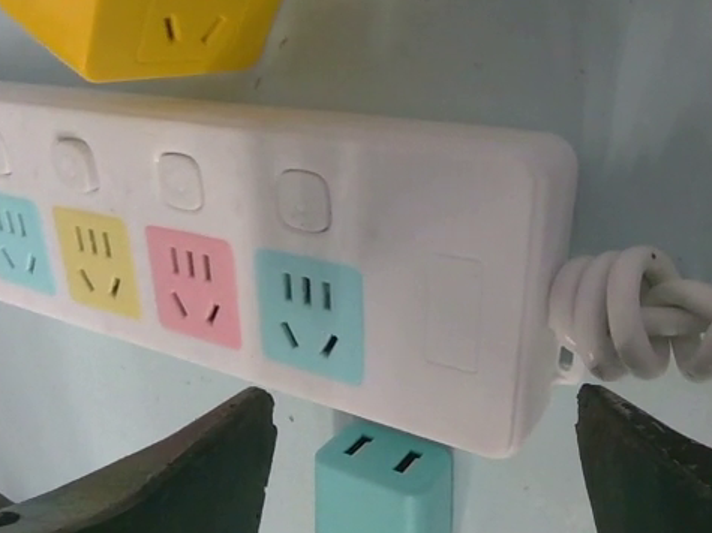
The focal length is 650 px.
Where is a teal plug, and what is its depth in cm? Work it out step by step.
Pixel: (382, 470)
Opposite edges: (317, 510), (451, 510)
Apparent size = 451 − 317 = 134 px
Actual size ≈ 4.3 cm
Distance from the camera = focal length × actual size / apparent size = 650 × 4.3 / 134 = 20.9 cm
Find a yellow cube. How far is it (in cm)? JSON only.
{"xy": [137, 21], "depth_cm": 13.9}
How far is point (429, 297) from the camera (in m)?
0.15
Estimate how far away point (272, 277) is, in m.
0.17
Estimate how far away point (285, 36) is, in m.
0.18
